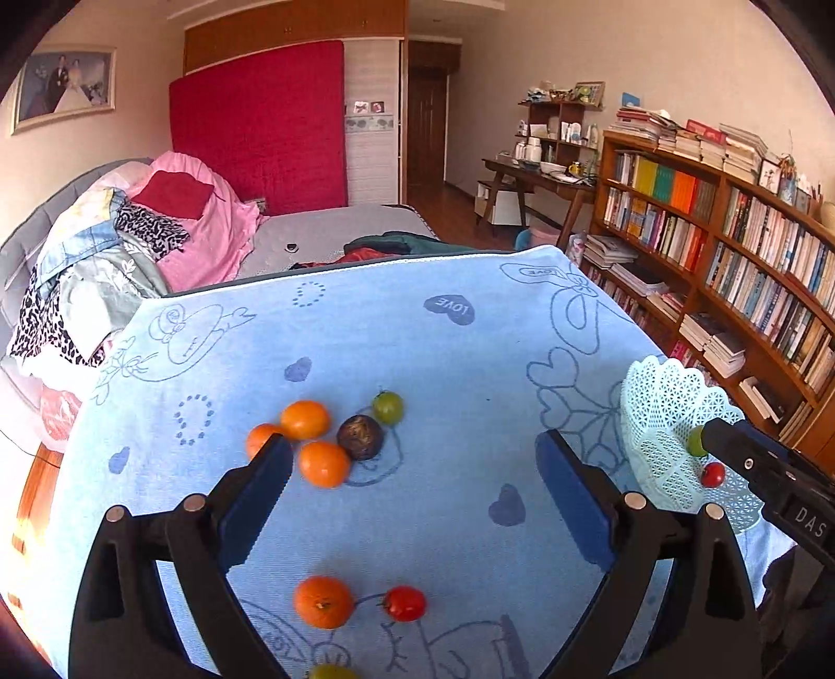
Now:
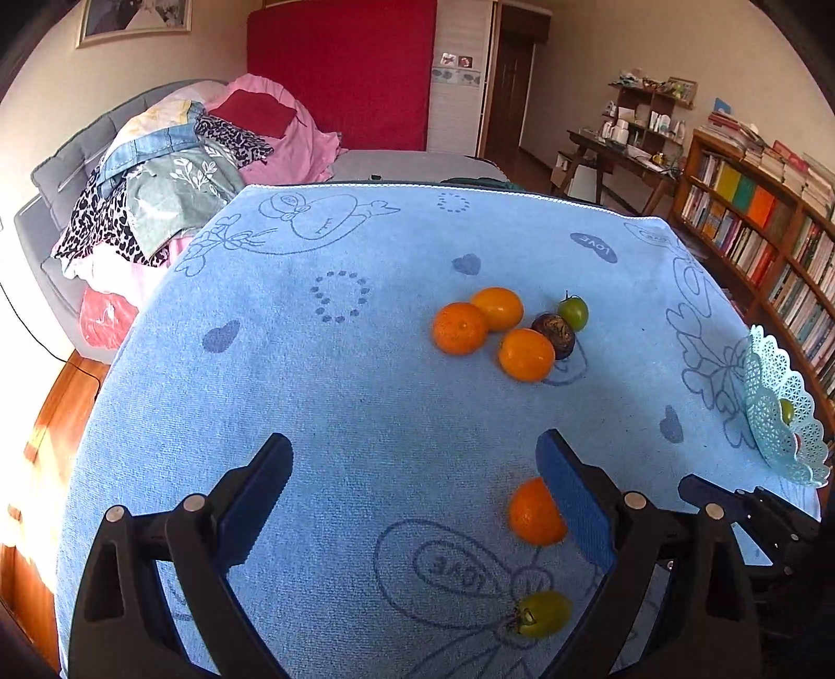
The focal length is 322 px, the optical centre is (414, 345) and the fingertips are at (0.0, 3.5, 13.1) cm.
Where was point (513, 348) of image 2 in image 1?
[308, 460]
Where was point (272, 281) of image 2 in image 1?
[150, 409]
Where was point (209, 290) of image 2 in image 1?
[110, 419]
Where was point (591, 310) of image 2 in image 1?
[423, 392]
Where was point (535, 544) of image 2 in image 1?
[327, 627]
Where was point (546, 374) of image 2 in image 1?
[346, 479]
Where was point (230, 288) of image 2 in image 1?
[124, 417]
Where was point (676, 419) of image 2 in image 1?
[515, 498]
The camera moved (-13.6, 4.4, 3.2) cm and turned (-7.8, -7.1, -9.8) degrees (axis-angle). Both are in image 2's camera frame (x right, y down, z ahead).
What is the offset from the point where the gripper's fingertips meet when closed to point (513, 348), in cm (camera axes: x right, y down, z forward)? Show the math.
In image 1: (308, 460)
Lens distortion: too large to triangulate
Depth ≈ 21.6 cm
Right of the camera ≈ 6.9 cm
Down from the camera ≈ 0.3 cm
From the fingertips = (right, down, depth) - fingertips = (6.9, 0.3, 21.6) - (0.0, 3.5, 13.1) = (6.9, -3.2, 8.5) cm
Between the fingers? no
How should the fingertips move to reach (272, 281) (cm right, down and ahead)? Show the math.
In image 1: (150, 409)
Lens distortion: too large to triangulate
Depth ≈ 27.4 cm
Right of the camera ≈ -13.2 cm
Down from the camera ≈ -5.9 cm
From the fingertips = (right, down, depth) - fingertips = (-13.2, -5.9, 27.4) - (0.0, 3.5, 13.1) = (-13.2, -9.4, 14.3) cm
Between the fingers? no
